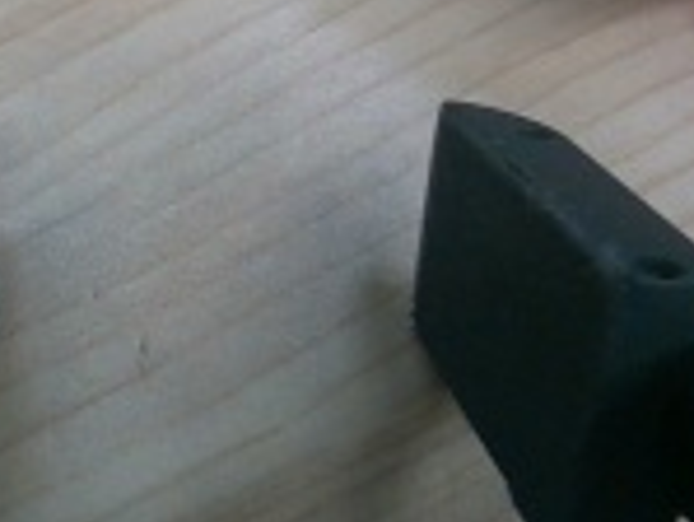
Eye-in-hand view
the point at column 53, row 188 / the point at column 156, row 431 distance (inches): 1.1
measured depth of the point at column 156, row 431 (inches): 4.0
3D distance between the point at column 239, row 104 and the point at column 673, row 263 (inches): 2.3
the point at column 486, row 160 z-depth (inches): 3.4
direct distance the point at column 20, row 407–the point at column 486, row 160 (inches): 2.0
the point at column 673, row 263 depth (from camera) (inches): 3.0
camera range to the point at column 239, row 104 (inches): 4.7
